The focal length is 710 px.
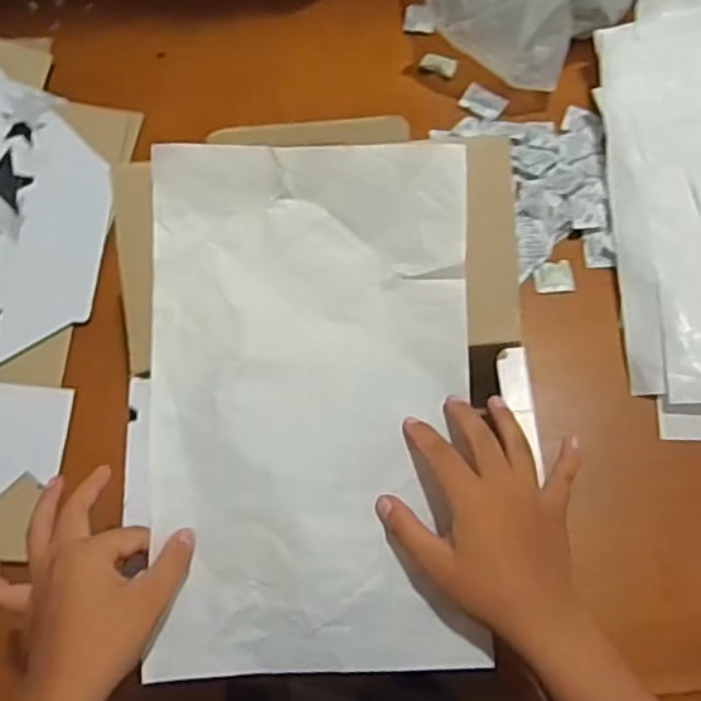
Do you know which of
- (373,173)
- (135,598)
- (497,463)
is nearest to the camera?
(135,598)

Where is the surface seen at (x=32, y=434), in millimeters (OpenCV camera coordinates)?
(-265, 70, 594)

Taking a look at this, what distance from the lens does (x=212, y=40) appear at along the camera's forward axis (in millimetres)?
738

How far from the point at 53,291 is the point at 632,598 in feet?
1.775

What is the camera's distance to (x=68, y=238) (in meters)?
0.647

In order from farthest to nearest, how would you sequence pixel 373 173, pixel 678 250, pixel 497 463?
1. pixel 678 250
2. pixel 373 173
3. pixel 497 463

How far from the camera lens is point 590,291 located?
619 millimetres

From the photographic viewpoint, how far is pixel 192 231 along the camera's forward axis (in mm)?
488

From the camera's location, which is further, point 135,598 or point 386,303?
point 386,303

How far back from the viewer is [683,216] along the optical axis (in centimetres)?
61.2

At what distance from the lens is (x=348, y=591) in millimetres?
439

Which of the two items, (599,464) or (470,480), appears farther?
(599,464)

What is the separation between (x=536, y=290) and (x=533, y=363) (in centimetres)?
6.4

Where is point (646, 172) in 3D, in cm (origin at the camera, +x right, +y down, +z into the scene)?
(26.0, -15.7, 62.8)

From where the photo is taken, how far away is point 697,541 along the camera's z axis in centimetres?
53.9

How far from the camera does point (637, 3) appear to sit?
2.208ft

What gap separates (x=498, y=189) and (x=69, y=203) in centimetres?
40.1

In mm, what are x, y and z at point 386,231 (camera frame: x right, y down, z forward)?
(25, -83, 495)

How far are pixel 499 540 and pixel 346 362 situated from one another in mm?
155

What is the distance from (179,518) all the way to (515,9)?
503 millimetres

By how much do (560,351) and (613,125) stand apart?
0.211 metres

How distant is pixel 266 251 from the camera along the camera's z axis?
0.490m

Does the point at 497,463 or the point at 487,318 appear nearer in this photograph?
the point at 497,463
